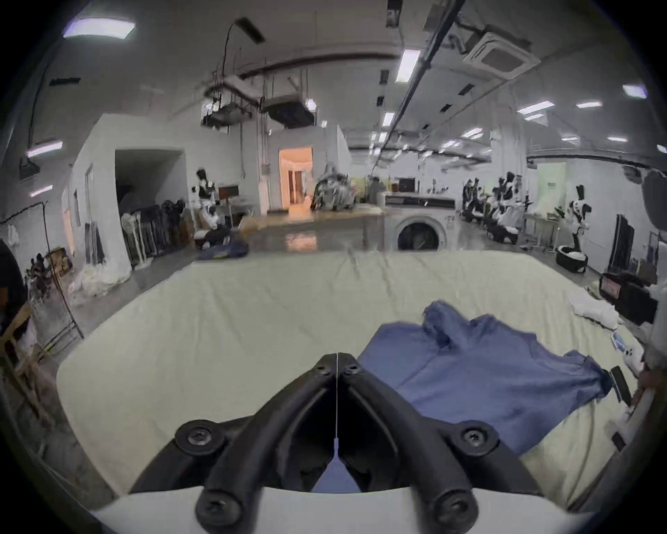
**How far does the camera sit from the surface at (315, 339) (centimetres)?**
About 40.9 centimeters from the camera.

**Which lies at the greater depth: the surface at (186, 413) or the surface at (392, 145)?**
The surface at (392, 145) is deeper.

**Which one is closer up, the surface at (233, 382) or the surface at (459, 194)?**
The surface at (233, 382), it seems.

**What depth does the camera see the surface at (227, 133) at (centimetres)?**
About 460.0 centimeters from the camera.

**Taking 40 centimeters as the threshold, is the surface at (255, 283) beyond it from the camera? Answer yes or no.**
Yes.

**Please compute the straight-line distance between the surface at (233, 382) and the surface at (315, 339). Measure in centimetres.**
Roughly 19.1 centimeters.

